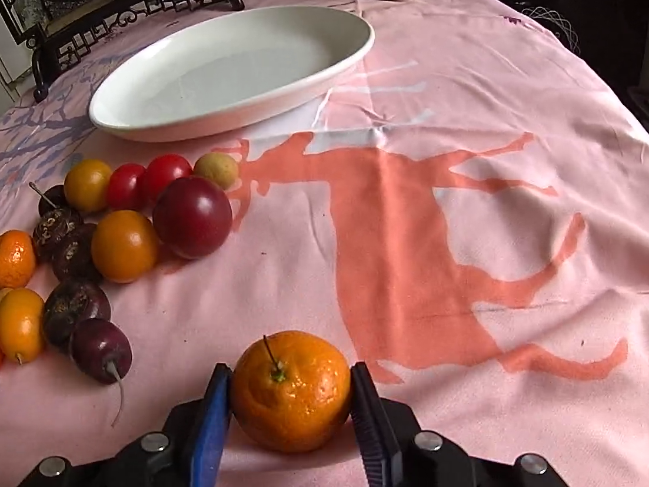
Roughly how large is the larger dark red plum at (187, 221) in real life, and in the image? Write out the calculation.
Physical span ≈ 3.7 cm
Endpoints: (165, 244), (220, 189)
Span in the image = sqrt((220 - 165)^2 + (244 - 189)^2) = 78 px
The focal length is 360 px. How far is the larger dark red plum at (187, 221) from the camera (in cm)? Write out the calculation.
Distance from the camera = focal length * physical span / span in the image = 360 * 3.7 / 78 = 17.1 cm
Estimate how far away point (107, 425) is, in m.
0.14
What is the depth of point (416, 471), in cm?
7.0
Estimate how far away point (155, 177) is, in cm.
18.9
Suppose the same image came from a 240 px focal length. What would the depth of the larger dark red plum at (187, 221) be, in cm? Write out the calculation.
Distance from the camera = focal length * physical span / span in the image = 240 * 3.7 / 78 = 11.4 cm
